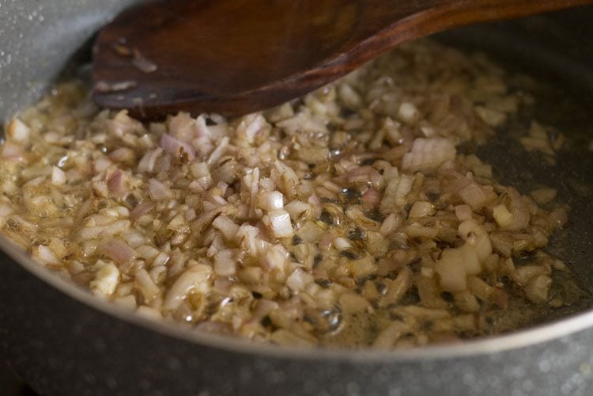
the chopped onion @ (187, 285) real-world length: 1.6 cm.
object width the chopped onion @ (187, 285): 0.7 cm.
